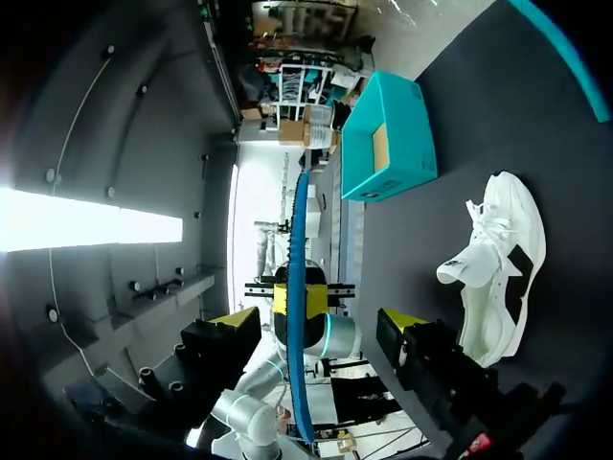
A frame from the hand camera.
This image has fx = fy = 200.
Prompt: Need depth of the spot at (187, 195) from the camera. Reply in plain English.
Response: The estimated depth of the spot at (187, 195) from the camera is 3.586 metres.

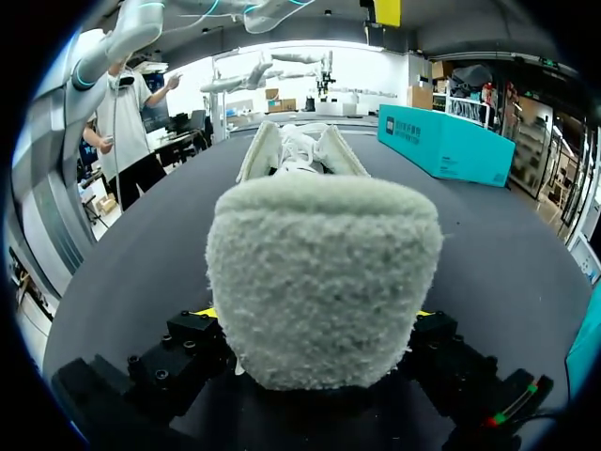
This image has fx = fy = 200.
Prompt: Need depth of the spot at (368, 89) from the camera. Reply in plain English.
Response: The estimated depth of the spot at (368, 89) from the camera is 3.061 metres.

